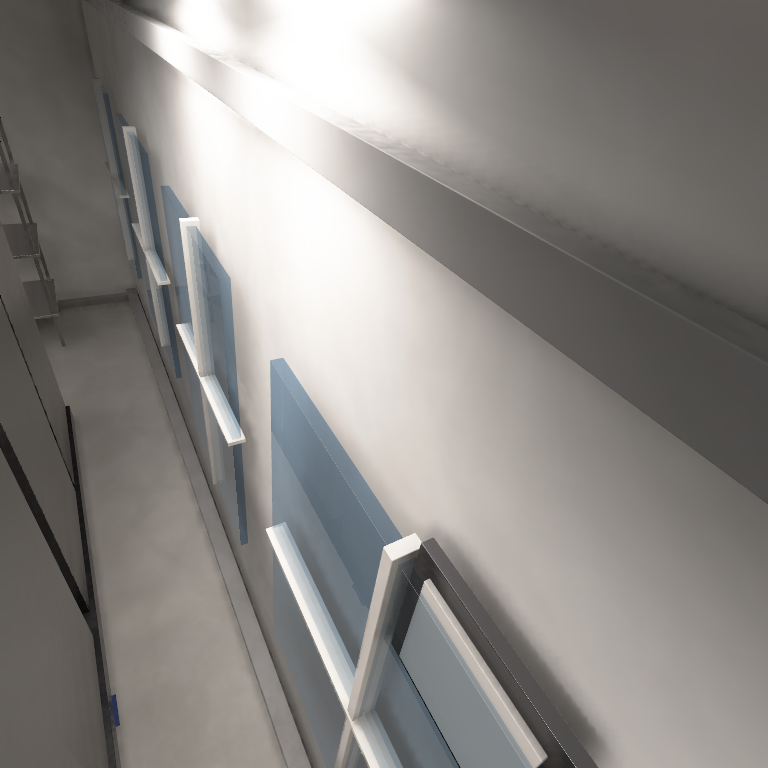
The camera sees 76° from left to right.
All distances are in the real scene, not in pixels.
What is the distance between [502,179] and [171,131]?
202.4 centimetres

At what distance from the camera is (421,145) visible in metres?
0.66

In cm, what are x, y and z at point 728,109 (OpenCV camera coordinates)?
(24.8, -19.8, 35.1)

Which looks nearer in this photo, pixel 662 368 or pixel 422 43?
pixel 662 368

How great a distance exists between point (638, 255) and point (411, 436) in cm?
50.4

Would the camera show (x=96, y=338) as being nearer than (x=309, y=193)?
No

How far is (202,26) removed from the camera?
138.0 centimetres

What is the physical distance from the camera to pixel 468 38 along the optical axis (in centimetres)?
54.7

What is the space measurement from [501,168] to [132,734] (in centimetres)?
313.5

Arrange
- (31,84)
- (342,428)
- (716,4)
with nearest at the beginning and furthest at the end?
(716,4), (342,428), (31,84)

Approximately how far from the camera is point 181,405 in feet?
13.99

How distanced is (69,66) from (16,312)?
2.92 m

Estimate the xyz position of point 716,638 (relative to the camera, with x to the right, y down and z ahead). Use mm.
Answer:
(305, 234, 448)

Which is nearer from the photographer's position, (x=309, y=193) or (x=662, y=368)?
(x=662, y=368)

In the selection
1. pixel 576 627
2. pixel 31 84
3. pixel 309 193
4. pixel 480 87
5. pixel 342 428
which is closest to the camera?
pixel 480 87

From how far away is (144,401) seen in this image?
4.39 m

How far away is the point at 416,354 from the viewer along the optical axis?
2.572ft

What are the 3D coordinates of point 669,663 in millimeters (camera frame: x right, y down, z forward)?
(291, 285, 497)

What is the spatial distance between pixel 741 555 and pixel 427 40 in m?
0.65

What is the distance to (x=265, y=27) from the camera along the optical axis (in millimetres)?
1012

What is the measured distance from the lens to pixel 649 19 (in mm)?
383

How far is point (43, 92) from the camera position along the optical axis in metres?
4.37

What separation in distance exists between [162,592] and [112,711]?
0.67m
